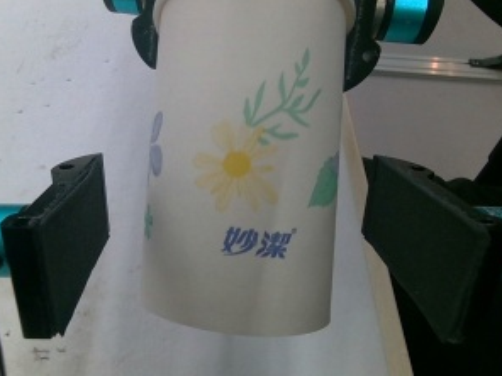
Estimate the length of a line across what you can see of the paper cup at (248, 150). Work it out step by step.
Actual size ~ 4.0 cm
Edge pixels: (152, 146), (336, 155)
Apparent size = sqrt((336 - 152)**2 + (155 - 146)**2) = 184 px
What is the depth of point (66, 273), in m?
0.08
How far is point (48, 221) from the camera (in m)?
0.08
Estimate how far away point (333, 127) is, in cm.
7.8
